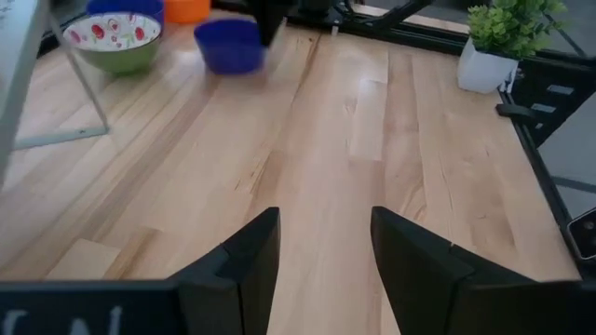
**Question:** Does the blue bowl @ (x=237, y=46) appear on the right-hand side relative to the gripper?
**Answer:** nope

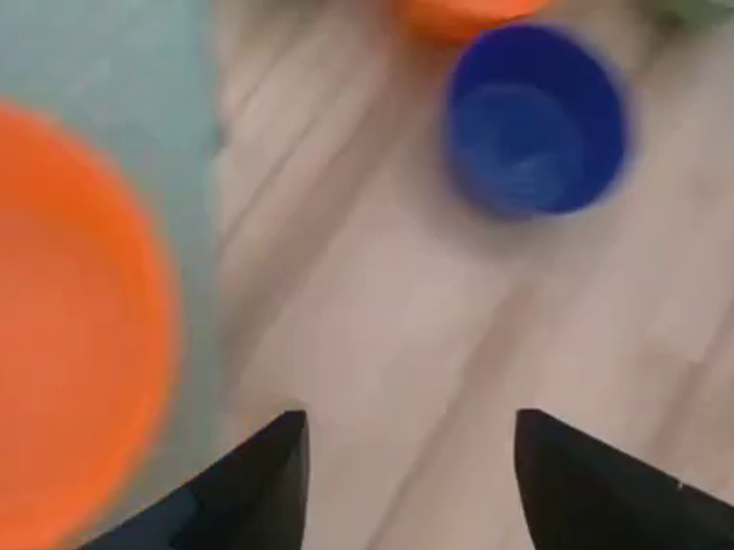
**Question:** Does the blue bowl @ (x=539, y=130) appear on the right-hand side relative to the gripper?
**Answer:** yep

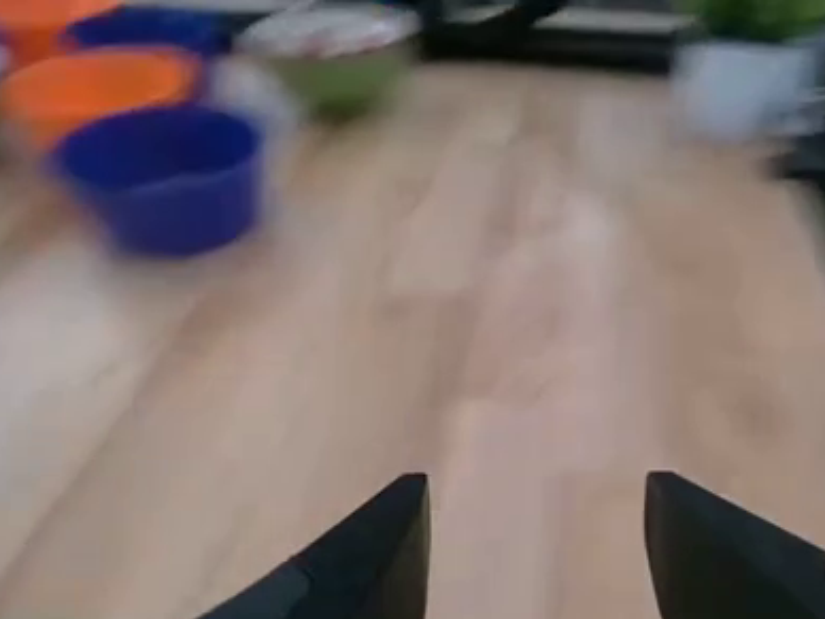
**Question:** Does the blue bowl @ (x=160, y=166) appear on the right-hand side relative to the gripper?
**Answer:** nope

